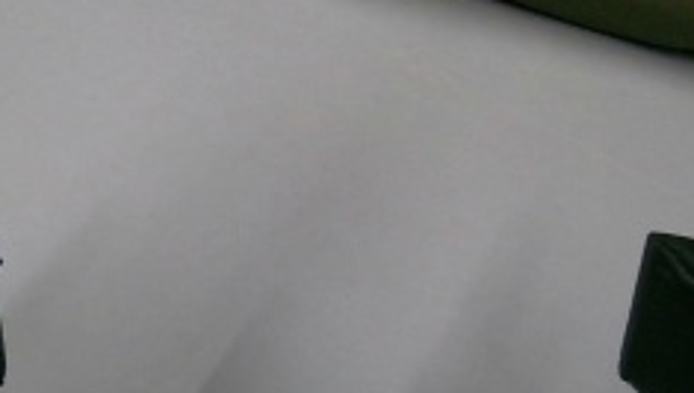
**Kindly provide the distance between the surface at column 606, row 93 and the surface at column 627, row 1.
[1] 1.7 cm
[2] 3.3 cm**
2

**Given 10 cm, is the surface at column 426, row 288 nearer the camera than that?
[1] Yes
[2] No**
2

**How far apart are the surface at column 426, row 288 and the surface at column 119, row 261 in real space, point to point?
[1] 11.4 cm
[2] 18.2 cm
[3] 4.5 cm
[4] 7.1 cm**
4

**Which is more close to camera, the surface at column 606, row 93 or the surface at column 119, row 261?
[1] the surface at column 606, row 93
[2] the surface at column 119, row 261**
2

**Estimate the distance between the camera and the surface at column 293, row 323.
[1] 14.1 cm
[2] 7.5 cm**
1

